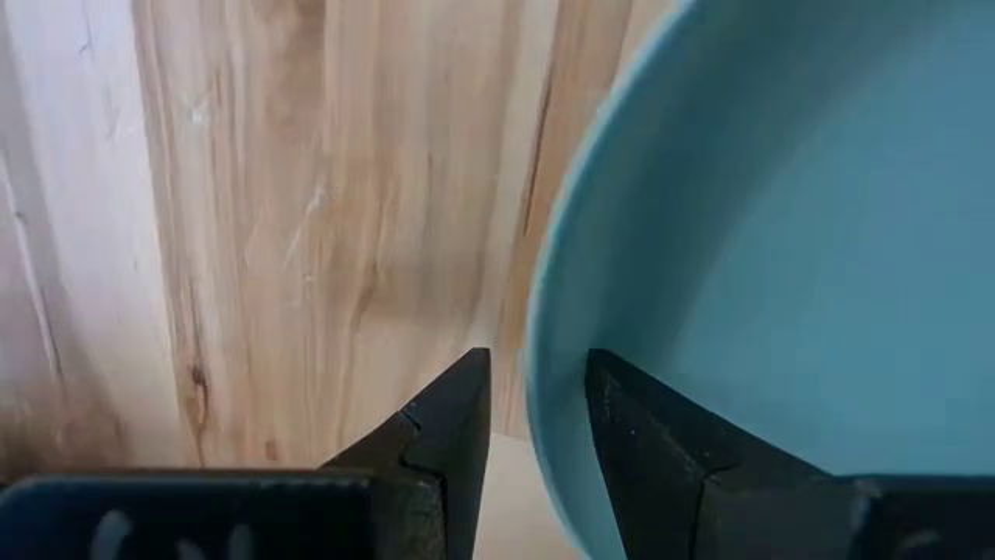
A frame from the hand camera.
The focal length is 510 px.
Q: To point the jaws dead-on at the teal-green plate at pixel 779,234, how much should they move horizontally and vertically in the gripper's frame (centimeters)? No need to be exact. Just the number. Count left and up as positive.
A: [-4, 3]
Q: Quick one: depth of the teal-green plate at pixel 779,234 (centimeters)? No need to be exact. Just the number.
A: 10
